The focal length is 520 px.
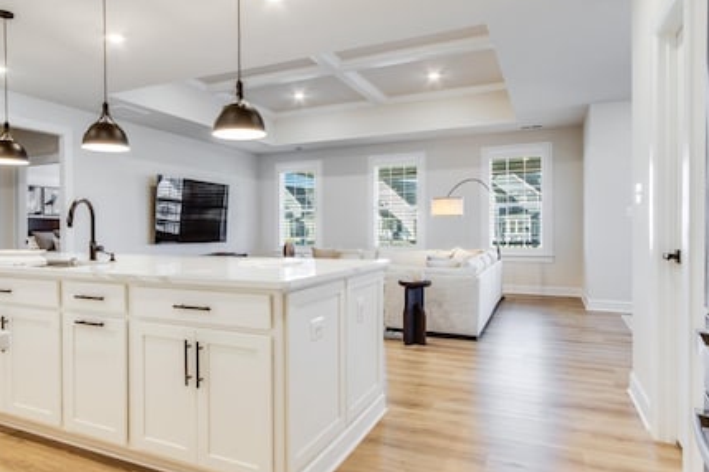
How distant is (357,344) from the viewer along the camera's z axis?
263 centimetres

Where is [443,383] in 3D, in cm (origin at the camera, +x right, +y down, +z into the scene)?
(61, 104, 367)

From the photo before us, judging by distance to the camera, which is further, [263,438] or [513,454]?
[513,454]

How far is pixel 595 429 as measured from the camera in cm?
287

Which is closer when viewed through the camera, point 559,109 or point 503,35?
point 503,35

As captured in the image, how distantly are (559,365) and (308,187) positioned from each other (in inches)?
254

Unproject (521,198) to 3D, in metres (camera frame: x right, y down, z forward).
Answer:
(2.63, -0.58, 8.63)

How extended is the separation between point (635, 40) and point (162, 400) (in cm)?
337

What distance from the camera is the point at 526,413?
10.2ft

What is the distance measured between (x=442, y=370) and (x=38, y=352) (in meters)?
2.77

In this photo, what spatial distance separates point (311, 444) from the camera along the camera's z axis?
212 centimetres

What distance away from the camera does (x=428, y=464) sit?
7.90 ft

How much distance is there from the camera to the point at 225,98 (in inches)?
285

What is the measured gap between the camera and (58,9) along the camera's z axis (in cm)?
350

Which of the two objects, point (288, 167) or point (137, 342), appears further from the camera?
point (288, 167)

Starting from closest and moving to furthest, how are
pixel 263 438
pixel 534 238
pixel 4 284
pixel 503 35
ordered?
pixel 263 438
pixel 4 284
pixel 503 35
pixel 534 238

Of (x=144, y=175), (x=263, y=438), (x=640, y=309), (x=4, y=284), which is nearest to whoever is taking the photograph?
(x=263, y=438)

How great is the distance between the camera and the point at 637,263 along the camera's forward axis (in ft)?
10.9

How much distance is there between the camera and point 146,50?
436 centimetres

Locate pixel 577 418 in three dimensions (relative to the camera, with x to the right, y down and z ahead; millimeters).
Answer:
(1253, 1041, 3044)

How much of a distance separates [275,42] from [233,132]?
1.85 meters

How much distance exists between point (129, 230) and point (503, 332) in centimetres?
482

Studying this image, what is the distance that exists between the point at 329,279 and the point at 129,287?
88 cm
